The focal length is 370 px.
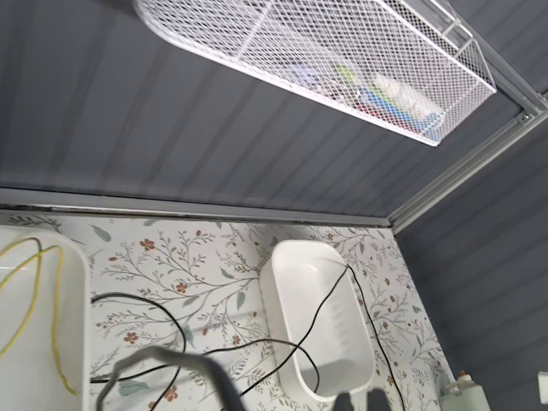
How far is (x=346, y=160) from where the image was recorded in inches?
27.84

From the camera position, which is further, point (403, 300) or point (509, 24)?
point (403, 300)

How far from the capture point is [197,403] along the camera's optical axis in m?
0.508

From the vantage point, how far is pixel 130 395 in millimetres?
481

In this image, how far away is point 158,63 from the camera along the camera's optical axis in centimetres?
45.1

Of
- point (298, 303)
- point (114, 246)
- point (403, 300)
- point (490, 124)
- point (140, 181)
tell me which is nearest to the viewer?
point (114, 246)

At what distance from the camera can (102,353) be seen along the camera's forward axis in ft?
1.609

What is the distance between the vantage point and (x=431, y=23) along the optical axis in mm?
434

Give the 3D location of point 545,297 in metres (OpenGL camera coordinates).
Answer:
(0.571, -0.184, -0.674)

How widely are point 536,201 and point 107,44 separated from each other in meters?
0.796

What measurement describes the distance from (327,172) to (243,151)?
0.626 ft

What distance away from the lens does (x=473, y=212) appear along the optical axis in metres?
0.821

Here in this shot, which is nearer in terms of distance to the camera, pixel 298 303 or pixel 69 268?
pixel 69 268

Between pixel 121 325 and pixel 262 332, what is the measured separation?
19.6cm

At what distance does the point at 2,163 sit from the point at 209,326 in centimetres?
31.3

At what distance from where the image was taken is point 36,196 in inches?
22.12

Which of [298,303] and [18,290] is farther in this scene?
[298,303]

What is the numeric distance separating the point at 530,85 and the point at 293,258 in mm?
567

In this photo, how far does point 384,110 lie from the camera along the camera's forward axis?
1.369 ft

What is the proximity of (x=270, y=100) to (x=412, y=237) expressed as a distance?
623 mm

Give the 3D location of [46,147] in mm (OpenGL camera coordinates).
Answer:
(-263, 67, -522)

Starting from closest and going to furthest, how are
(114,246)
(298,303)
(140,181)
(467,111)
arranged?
1. (467,111)
2. (114,246)
3. (140,181)
4. (298,303)

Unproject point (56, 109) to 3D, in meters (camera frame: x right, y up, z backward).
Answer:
(-0.232, 0.100, -0.478)
